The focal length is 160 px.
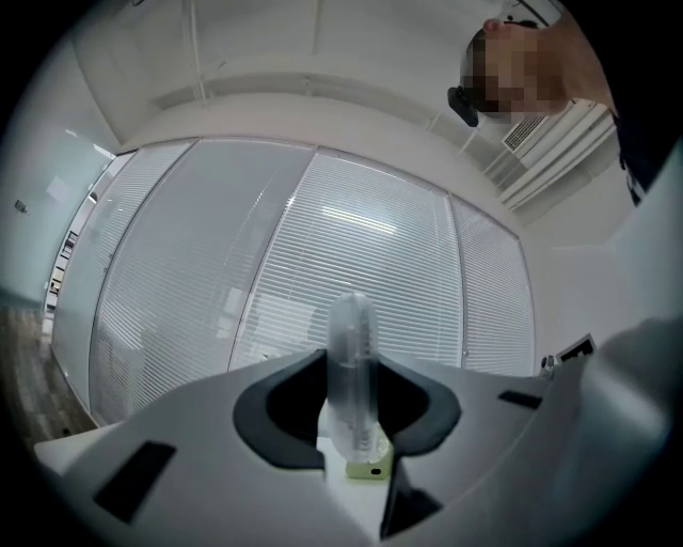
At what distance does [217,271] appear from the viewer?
566 mm

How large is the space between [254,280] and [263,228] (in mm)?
242

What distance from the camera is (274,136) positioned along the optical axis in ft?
2.784

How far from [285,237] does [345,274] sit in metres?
0.305

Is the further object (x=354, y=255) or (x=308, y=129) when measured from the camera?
(x=308, y=129)

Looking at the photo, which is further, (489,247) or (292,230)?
(489,247)

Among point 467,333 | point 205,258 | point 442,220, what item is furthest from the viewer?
point 442,220

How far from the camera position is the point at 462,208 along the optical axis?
975mm

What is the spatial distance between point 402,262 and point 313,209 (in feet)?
1.638

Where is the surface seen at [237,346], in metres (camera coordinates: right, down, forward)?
(-0.391, 0.270, 0.504)

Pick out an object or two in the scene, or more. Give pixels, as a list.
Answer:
- calculator (369, 470)

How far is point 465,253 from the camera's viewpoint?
0.842 m

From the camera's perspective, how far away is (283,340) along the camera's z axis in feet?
1.801

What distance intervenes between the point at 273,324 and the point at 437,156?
1.771 metres

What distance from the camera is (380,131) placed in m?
1.078

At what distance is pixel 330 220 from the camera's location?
0.737 m

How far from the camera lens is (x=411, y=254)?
76.5 centimetres

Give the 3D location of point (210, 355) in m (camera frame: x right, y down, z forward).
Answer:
(-0.500, 0.308, 0.468)
